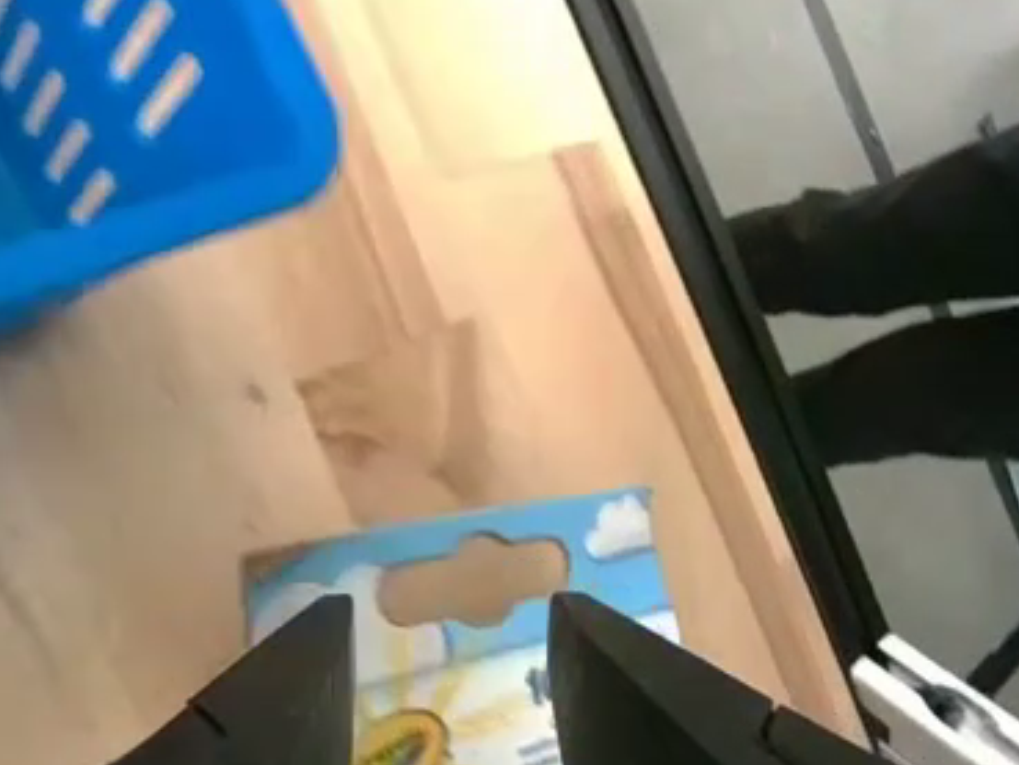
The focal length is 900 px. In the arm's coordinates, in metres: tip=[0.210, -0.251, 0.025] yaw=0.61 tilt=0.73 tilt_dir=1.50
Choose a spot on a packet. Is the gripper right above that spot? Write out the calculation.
Packet: pixel (459, 716)
Going straight down, the gripper lands at: (331, 630)
Error right in the picture ≈ 0.024 m
Error up in the picture ≈ -0.014 m
Picture right, in the arm's axes = (cos(yaw), sin(yaw)) = (cos(0.61), sin(0.61)) = (0.820, 0.573)
Picture up, in the arm's axes = (-sin(yaw), cos(yaw)) = (-0.573, 0.820)
Move = error right × picture right + error up × picture up = 0.024 × (0.820, 0.573) + (-0.014) × (-0.573, 0.820) = (0.028, 0.002) m
Target = tip + move = (0.210, -0.251) + (0.028, 0.002) = (0.238, -0.249) m
Distance to move = √(0.028² + 0.002²) = 0.028 m
Lined up (within 0.02 m)? 0.028 ≥ 0.02, so no
